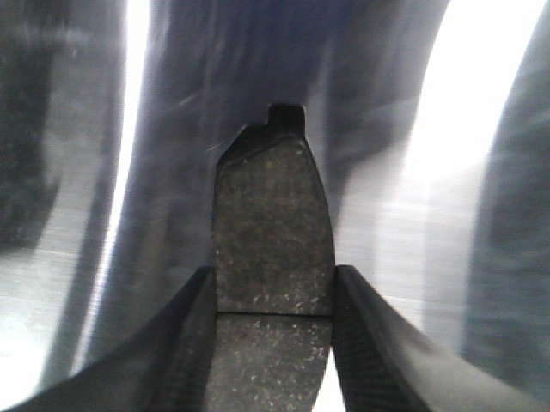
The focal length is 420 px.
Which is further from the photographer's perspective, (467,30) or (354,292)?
(467,30)

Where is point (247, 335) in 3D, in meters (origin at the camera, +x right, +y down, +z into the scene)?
(-0.007, 0.038, 0.113)

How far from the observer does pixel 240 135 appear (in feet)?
0.39

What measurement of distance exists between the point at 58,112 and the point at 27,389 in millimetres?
147

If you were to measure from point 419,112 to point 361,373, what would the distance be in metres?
0.14

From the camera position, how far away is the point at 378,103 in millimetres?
207

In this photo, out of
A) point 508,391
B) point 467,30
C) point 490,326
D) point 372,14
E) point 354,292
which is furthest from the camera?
point 490,326

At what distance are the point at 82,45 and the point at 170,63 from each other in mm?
44

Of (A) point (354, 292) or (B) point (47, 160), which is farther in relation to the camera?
(B) point (47, 160)

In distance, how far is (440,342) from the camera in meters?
0.24

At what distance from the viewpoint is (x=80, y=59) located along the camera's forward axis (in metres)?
0.22

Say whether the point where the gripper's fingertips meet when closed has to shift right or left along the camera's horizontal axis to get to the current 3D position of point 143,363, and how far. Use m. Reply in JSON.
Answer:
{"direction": "left", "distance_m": 0.022}

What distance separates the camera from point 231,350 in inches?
4.44

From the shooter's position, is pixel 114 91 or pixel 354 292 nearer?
pixel 354 292

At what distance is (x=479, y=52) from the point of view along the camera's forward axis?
17.8 centimetres

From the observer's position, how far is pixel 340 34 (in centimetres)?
20.2

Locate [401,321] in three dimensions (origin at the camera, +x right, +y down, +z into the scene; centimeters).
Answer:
(2.6, 2.6, 8.8)

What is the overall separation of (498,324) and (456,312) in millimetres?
22

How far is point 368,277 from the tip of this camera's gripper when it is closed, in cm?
12.9

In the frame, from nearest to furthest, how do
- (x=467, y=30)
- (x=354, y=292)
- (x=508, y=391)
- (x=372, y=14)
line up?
1. (x=508, y=391)
2. (x=354, y=292)
3. (x=467, y=30)
4. (x=372, y=14)

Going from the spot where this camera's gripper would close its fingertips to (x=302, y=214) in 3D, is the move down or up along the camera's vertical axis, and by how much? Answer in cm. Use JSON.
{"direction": "up", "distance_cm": 2.4}

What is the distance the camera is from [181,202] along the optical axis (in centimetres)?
22.4

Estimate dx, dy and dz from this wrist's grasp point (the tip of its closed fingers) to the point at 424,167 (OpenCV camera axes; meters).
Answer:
(0.072, -0.042, 0.085)

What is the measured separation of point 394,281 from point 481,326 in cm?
5.8

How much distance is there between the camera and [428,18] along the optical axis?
0.664 feet

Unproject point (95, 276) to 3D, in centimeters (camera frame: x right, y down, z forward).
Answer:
(-9.3, 4.4, 22.5)
